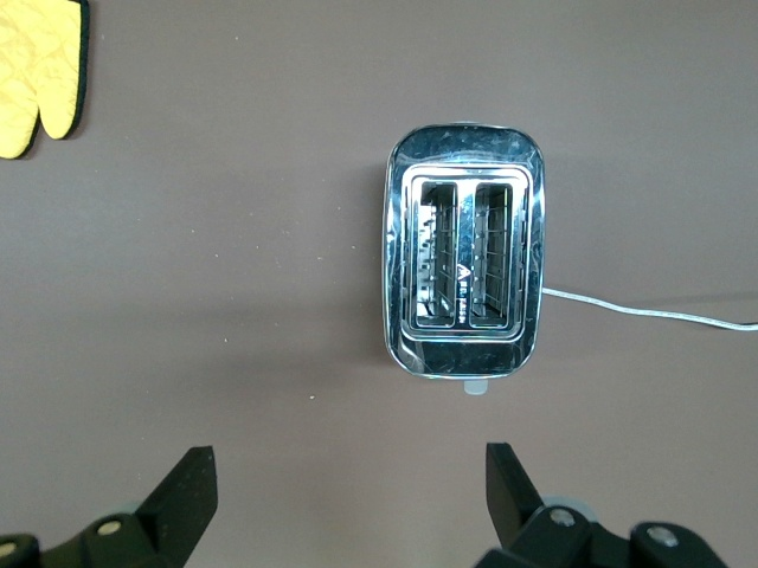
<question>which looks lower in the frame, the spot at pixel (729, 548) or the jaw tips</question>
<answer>In the frame, the spot at pixel (729, 548) appears lower than the jaw tips.</answer>
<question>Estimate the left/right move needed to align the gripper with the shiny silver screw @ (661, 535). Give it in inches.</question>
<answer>That's 2.7 in right.</answer>
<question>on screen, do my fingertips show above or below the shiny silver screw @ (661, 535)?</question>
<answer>The fingertips appear above the shiny silver screw @ (661, 535) in the picture.</answer>
